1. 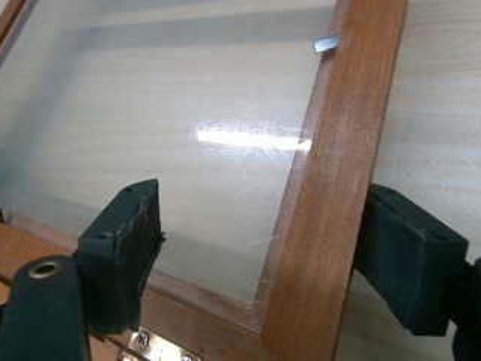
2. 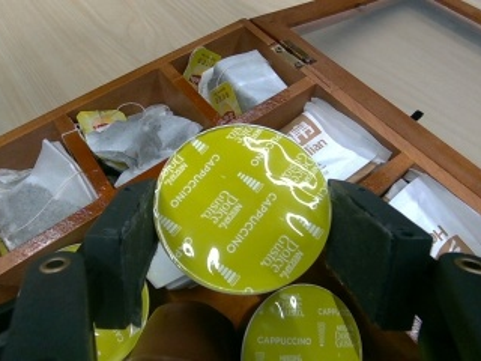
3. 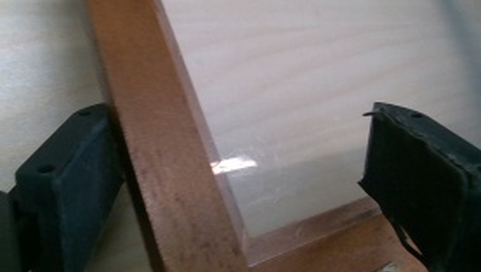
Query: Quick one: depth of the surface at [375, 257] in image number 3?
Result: 8.2 cm
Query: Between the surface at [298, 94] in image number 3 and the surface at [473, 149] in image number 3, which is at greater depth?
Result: The surface at [298, 94] in image number 3
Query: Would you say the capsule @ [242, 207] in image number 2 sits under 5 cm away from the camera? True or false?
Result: False
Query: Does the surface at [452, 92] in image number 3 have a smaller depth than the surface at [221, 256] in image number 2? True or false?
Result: False
